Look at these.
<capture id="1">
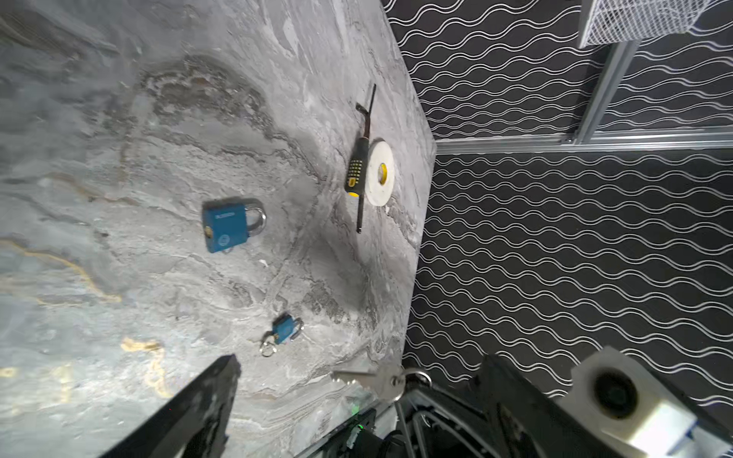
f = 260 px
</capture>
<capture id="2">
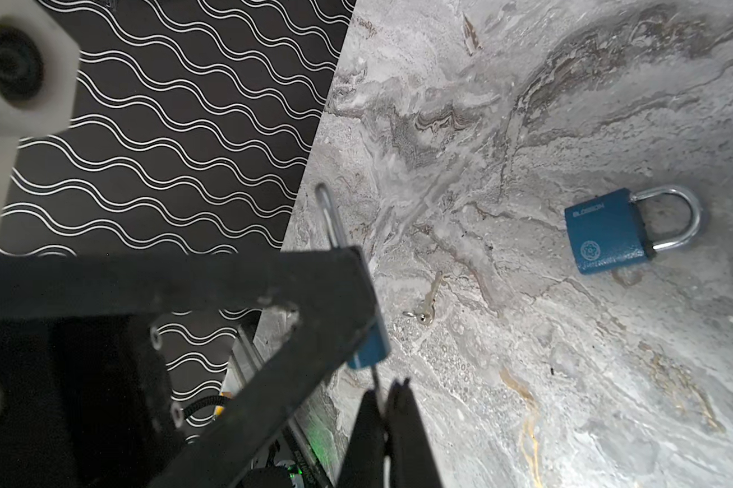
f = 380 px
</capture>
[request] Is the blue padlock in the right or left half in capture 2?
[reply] right
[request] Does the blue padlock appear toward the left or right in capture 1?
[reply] left
